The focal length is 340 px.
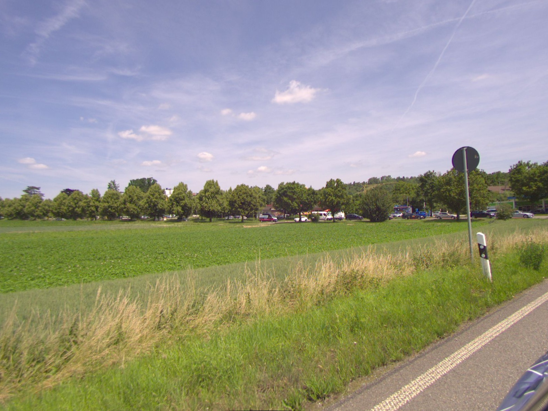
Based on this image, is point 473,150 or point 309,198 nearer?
point 473,150

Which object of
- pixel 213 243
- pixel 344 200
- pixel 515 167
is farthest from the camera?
pixel 515 167

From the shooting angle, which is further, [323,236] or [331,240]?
[323,236]

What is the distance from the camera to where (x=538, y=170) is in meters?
74.7

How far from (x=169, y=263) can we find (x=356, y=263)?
10.2 meters

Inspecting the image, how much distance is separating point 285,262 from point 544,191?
3220 inches

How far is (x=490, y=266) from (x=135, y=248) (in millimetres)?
25592

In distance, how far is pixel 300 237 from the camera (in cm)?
3669

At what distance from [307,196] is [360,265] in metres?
60.5

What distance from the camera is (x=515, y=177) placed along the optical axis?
81.0 meters

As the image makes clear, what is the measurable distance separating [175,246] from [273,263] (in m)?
15.0

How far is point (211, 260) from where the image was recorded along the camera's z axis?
793 inches

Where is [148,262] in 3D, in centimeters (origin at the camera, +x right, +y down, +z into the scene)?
(-717, 314, 1925)

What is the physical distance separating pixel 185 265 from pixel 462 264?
540 inches

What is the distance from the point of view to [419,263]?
9278 mm

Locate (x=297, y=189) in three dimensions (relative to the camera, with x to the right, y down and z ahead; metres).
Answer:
(5.21, -3.42, 77.20)

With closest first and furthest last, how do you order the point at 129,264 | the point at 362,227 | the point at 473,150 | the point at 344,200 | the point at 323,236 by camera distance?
the point at 473,150 < the point at 129,264 < the point at 323,236 < the point at 362,227 < the point at 344,200

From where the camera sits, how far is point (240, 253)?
22474 mm

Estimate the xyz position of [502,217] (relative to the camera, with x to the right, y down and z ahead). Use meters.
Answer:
(38.78, 1.92, 58.85)

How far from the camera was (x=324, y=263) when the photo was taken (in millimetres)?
15978

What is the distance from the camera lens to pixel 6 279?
554 inches

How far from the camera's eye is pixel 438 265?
897cm
